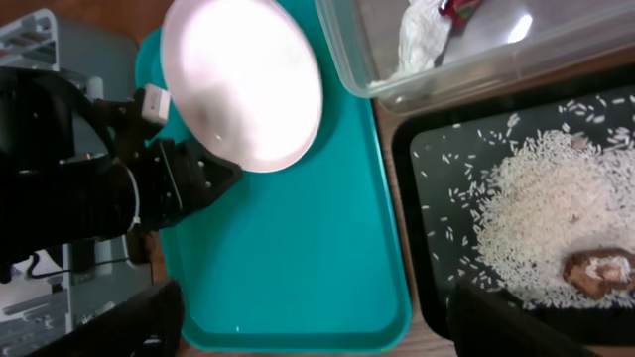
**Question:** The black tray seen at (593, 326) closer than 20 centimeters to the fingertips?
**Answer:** Nope

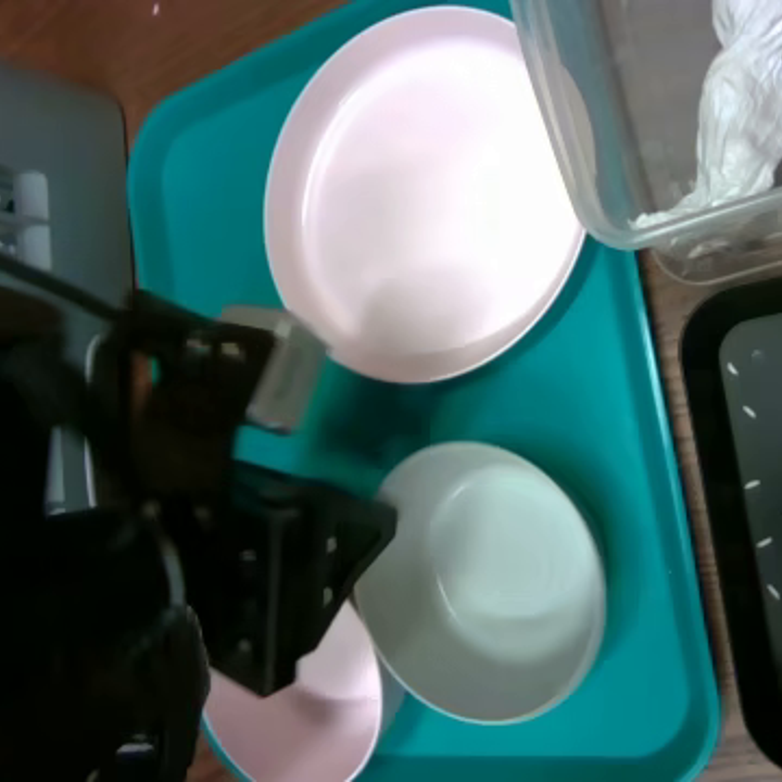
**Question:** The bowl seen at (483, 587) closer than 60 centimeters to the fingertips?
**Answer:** Yep

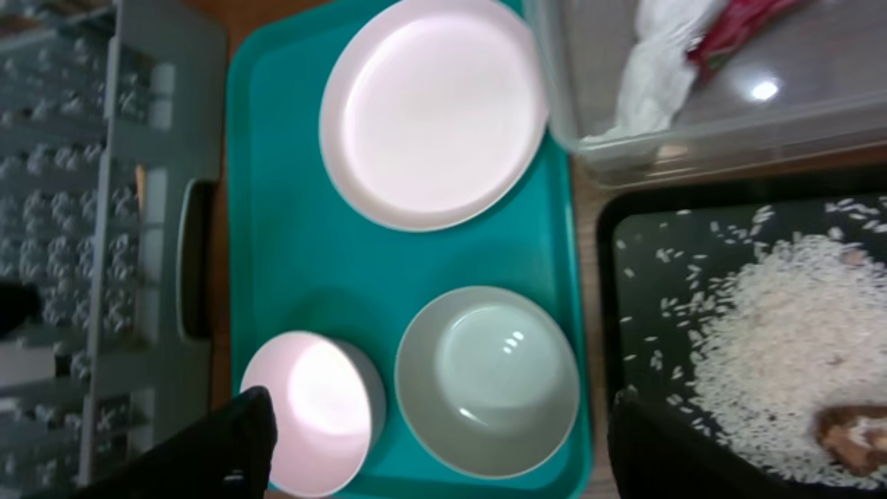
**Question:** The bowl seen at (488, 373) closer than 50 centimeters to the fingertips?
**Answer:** Yep

